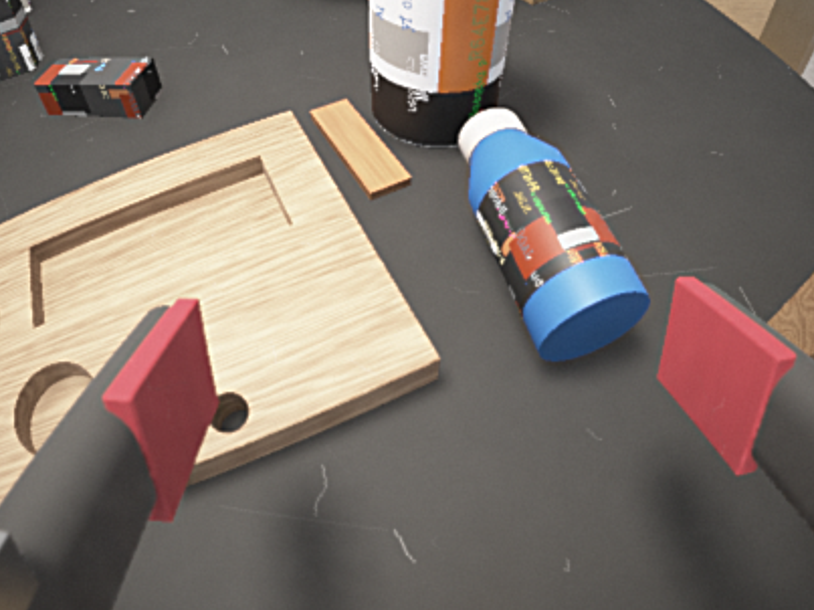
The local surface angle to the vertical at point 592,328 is 0°.
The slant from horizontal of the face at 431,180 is 0°.
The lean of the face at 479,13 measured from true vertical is 0°.
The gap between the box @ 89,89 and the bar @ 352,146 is 0.101 m.
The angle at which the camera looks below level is 58°.
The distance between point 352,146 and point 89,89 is 0.163 m.
